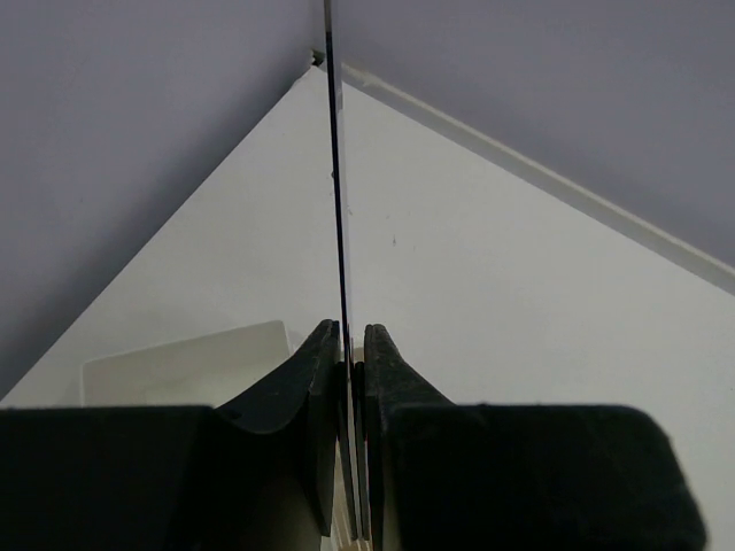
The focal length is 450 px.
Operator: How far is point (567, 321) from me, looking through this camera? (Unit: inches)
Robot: Maybe 16.1 inches.
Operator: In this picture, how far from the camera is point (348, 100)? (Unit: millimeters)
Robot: Looks like 483 millimeters.
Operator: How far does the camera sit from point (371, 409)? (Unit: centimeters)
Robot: Depth: 7.7 centimeters.
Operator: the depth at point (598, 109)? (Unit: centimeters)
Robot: It's 40.7 centimeters away.
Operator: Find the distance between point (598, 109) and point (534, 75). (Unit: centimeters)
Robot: It's about 6.7 centimeters.
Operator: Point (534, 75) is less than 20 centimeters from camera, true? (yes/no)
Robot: No
